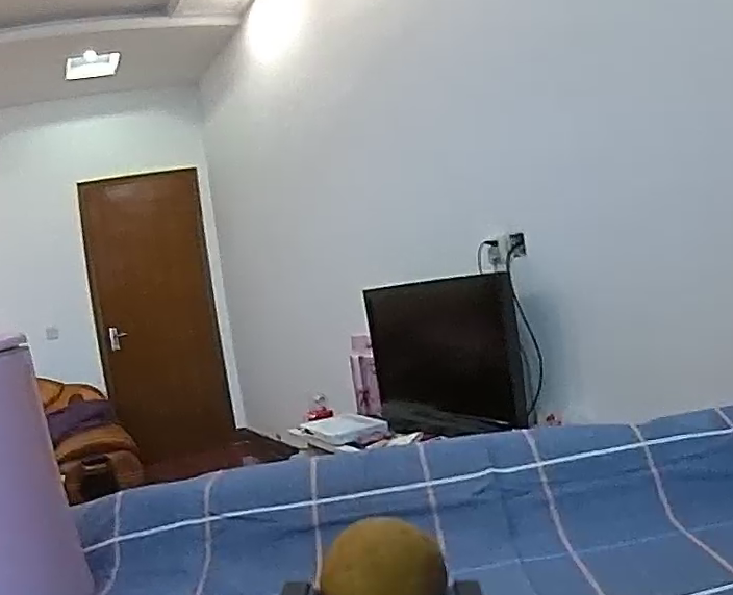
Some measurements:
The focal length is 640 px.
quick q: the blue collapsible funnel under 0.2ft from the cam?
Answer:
This photo doesn't show any blue collapsible funnel.
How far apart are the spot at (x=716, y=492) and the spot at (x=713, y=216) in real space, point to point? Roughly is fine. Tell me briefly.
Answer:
approx 3ft
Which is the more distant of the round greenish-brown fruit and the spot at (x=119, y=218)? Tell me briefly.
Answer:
The spot at (x=119, y=218), by depth.
